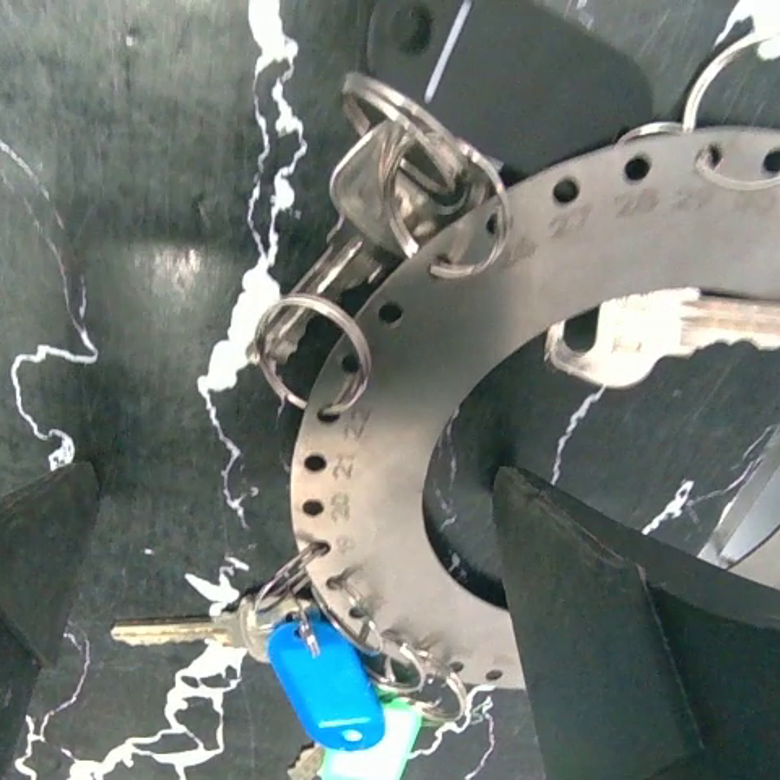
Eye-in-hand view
Which horizontal direction in the frame leads the blue key at (327,686) to the black tag at (533,90)?
right

Which way, left or right, should the green key at (398,735) be dragged across the image to reach the black tag at (533,90)?
right

would the green key at (398,735) travel farther from the camera or closer to it on its way to the black tag at (533,90)?
closer

To head to the black tag at (533,90), should the blue key at (327,686) move down or up in the image?
up

For moving the green key at (398,735) to the black tag at (533,90), state the direction in the image: up or down.
up

